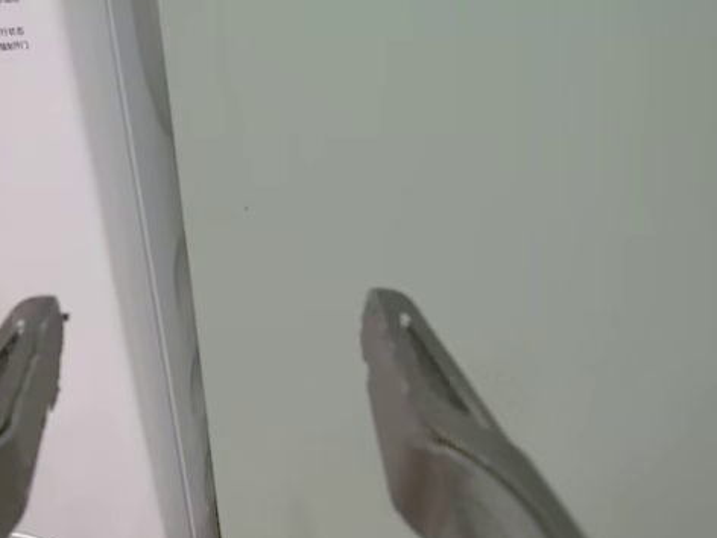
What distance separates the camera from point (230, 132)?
33.0 cm

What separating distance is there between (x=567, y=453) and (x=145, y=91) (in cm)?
29.6

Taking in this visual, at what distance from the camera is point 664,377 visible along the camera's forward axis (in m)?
0.408

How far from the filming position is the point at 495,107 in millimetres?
324

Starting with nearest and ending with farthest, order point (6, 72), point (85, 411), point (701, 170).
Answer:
point (6, 72), point (701, 170), point (85, 411)

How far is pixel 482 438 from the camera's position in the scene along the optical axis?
8.6 centimetres

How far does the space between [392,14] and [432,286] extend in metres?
0.137

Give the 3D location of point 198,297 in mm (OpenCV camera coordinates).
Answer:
(-84, 16, 384)

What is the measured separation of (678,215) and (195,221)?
0.216 meters

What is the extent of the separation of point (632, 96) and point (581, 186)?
0.044 meters

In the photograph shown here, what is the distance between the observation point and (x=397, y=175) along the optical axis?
0.342m

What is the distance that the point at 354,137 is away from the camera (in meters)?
0.331

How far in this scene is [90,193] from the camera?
0.344 metres

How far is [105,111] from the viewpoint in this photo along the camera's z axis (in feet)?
1.073

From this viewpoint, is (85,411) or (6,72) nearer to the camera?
(6,72)

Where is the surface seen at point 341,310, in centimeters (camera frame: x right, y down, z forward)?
(-1.1, 2.2, 38.8)

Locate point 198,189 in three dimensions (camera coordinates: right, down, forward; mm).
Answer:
(-77, -37, 347)

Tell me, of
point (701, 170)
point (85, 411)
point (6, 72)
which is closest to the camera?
point (6, 72)

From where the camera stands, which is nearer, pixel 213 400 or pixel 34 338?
pixel 34 338

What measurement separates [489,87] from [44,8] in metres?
0.191

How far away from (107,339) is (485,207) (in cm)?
21.0

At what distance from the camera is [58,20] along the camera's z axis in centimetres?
29.4

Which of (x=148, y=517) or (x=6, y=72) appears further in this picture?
(x=148, y=517)
